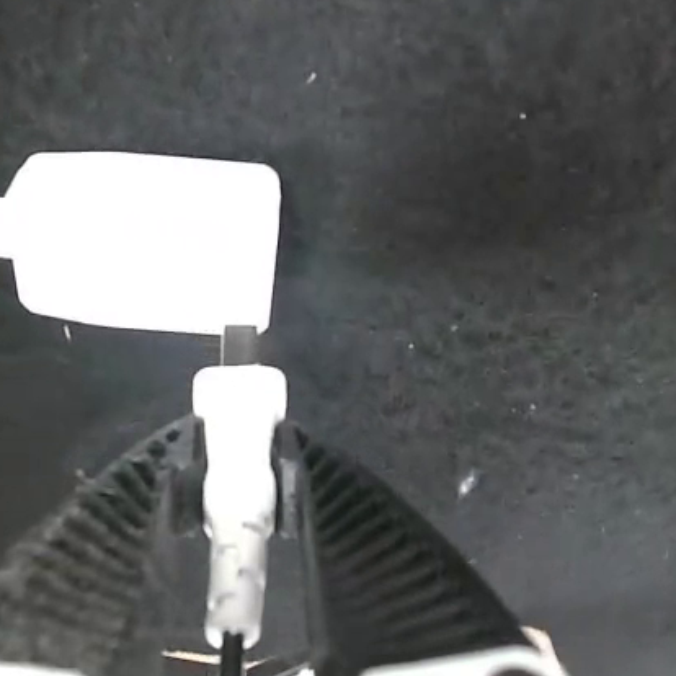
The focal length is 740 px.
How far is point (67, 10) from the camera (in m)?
0.124
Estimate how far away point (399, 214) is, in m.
0.149
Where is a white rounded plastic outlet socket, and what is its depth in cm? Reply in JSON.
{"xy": [141, 240], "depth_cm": 13.4}
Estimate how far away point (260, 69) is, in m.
0.130
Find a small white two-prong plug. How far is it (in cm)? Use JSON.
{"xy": [239, 503], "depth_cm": 12.2}
